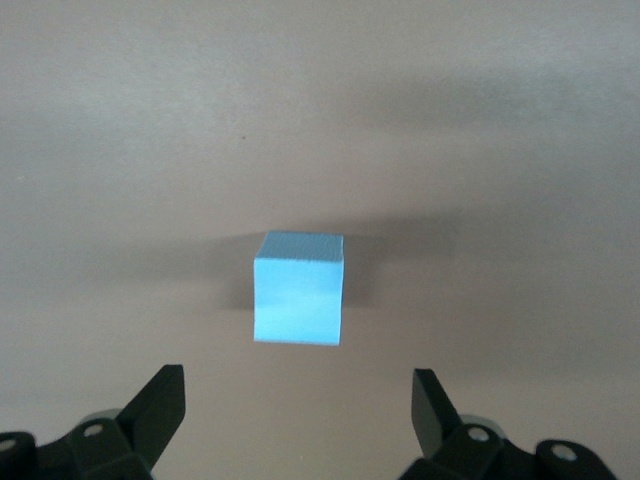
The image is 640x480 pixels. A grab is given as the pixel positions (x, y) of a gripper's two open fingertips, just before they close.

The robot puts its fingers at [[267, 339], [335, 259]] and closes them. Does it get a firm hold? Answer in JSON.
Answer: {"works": false, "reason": "finger_hits_object"}

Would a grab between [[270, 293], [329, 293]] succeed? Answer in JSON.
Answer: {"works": false, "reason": "too_narrow"}

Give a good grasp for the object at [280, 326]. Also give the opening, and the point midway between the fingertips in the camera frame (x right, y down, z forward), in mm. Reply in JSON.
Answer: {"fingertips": [[246, 280], [353, 286]], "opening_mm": 78, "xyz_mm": [-17, 28, 281]}

